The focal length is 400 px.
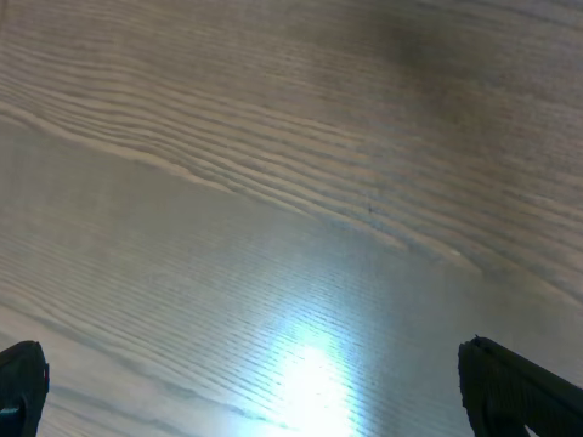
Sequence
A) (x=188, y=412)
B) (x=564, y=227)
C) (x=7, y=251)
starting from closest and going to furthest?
(x=564, y=227)
(x=188, y=412)
(x=7, y=251)

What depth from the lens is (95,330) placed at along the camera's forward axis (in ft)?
1.25

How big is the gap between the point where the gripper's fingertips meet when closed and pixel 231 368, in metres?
0.29

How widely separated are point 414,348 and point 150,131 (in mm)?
306

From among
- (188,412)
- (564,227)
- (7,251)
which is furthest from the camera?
(7,251)

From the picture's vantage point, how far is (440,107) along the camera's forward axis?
1.067 feet

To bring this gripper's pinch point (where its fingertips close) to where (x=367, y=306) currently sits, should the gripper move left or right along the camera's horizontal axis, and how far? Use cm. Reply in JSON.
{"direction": "right", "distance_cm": 7.0}

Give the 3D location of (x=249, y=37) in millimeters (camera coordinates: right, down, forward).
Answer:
(-38, -163, 351)

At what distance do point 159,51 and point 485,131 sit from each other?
0.969 ft

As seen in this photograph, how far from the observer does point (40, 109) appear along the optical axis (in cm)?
38.8

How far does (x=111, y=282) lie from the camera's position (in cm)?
37.7

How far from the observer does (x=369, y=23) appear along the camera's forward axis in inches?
13.13

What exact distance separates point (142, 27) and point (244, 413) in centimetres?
37.5

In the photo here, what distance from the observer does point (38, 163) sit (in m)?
0.39

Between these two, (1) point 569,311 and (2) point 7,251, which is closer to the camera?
(1) point 569,311

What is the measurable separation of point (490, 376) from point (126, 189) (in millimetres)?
361

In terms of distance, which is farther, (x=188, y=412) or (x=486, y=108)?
(x=188, y=412)

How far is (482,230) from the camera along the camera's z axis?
1.055 ft

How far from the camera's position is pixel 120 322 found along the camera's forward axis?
0.38 metres

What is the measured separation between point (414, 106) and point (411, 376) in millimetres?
224

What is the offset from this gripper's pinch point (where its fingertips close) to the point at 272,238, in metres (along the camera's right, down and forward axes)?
(-0.011, -0.016, 0.255)

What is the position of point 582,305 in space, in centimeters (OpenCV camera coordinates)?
(22.1, 6.6, 31.1)

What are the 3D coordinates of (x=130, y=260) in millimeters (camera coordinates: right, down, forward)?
(-156, 41, 373)

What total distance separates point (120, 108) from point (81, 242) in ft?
0.45

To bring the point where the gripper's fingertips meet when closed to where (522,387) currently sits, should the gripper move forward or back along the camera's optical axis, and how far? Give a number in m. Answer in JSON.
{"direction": "back", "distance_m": 0.025}

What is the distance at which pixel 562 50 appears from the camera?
1.017 ft

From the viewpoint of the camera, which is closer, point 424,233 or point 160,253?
point 424,233
